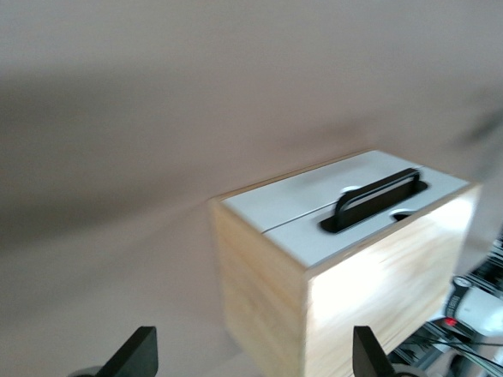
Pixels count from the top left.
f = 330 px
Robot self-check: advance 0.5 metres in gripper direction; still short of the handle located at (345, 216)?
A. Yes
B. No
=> B
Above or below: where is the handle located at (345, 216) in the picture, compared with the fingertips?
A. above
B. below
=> A
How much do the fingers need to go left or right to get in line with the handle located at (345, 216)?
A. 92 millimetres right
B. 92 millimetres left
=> A
